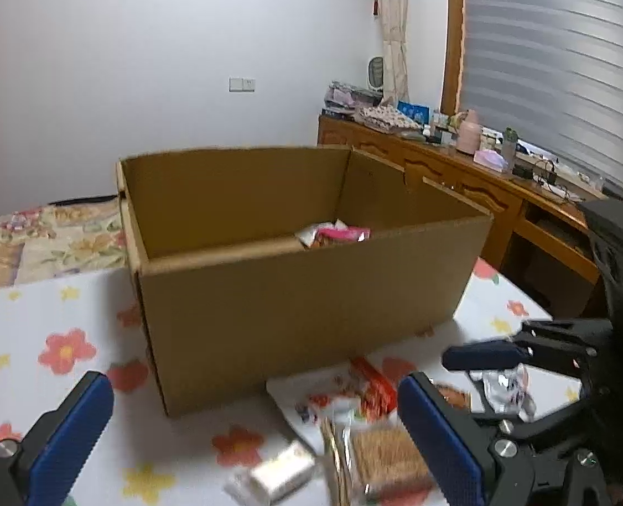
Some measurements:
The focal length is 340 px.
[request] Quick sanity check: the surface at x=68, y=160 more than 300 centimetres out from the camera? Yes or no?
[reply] no
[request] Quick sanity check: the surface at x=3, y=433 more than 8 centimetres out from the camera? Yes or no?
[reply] yes
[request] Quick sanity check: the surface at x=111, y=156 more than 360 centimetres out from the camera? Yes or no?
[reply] no
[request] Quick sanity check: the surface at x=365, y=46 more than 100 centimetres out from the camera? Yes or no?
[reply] yes
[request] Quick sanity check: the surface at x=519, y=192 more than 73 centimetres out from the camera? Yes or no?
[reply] yes
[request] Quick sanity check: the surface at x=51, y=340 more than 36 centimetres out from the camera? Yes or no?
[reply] no
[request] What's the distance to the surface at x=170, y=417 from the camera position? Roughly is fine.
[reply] 20 centimetres
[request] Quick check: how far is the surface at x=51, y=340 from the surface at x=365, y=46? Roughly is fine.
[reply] 265 centimetres
